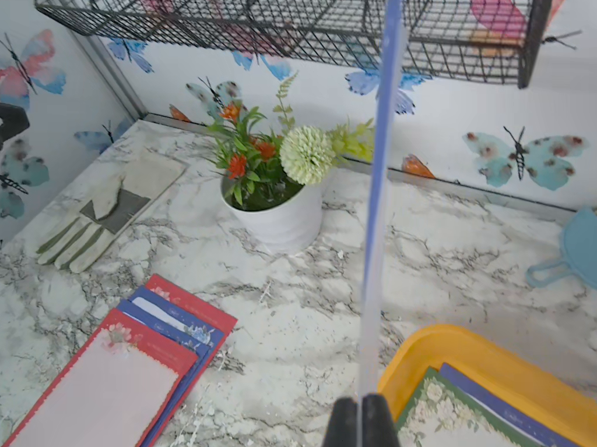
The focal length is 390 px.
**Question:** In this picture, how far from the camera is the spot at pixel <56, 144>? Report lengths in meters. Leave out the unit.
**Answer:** 0.848

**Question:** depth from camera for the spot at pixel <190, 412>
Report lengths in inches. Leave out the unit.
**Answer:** 19.0

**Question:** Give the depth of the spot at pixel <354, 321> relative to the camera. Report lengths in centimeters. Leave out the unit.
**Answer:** 48.4

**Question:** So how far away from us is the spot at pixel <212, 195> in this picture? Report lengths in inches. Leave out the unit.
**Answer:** 27.3

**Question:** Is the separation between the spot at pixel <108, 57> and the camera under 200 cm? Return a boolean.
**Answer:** true

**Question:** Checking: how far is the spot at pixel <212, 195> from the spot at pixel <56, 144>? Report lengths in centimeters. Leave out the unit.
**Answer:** 38.5

